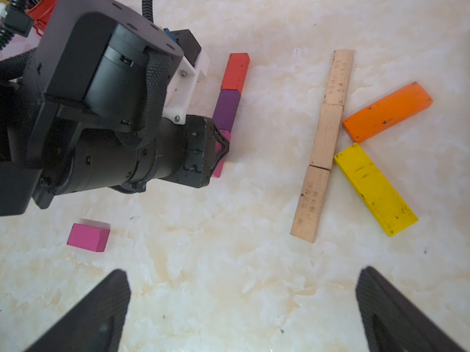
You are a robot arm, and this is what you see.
Query: For the fingers to point straight at the orange bar at <411, 100>, how much horizontal and vertical travel is needed? (Unit: cm) Roughly is fine. Answer in a sentence.
Result: Move the gripper 19 centimeters to the right and 0 centimeters up.
Query: Along the gripper's axis, how far is the yellow block at <381, 198> ahead of the jaws? (Unit: cm) Roughly is fine. Tell me briefly.
Result: 14 centimeters ahead.
Query: How far am I from the pink block at <87, 236>, measured at the fingertips? (Unit: cm) Roughly is fine. Tell me briefly.
Result: It's 35 centimeters.
Query: How far ahead, along the approach direction, is the orange bar at <411, 100> from the gripper fingers? (Unit: cm) Roughly is fine. Tell me briefly.
Result: 21 centimeters ahead.
Query: State whether the yellow block at <381, 198> appears left or right of the gripper. Tell me briefly.
Result: My answer: right.
